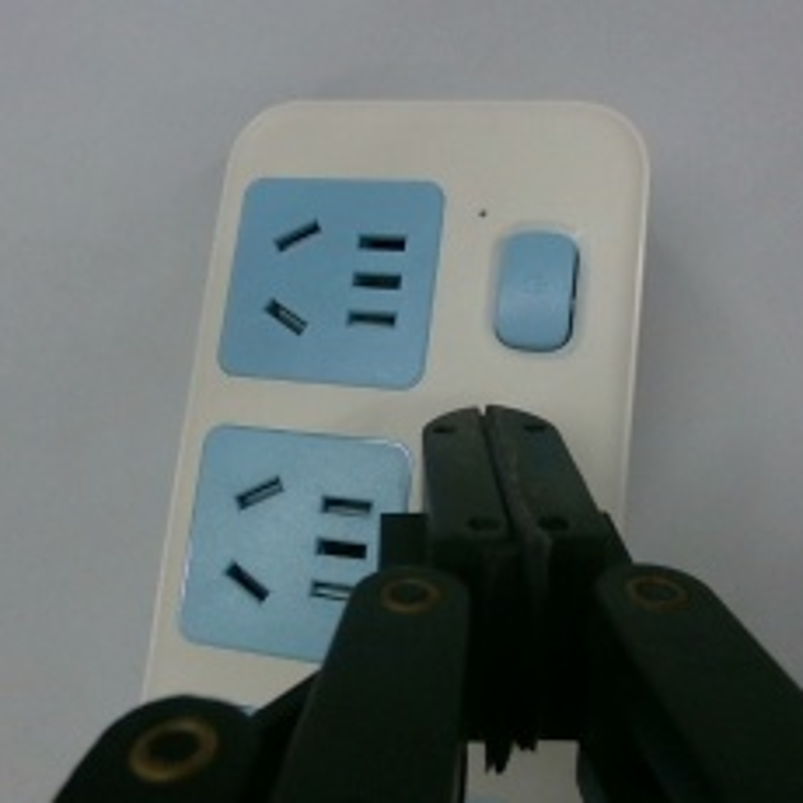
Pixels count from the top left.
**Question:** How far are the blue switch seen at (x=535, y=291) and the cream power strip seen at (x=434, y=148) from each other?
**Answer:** 3.0 cm

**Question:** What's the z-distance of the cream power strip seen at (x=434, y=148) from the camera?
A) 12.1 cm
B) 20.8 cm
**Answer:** A)

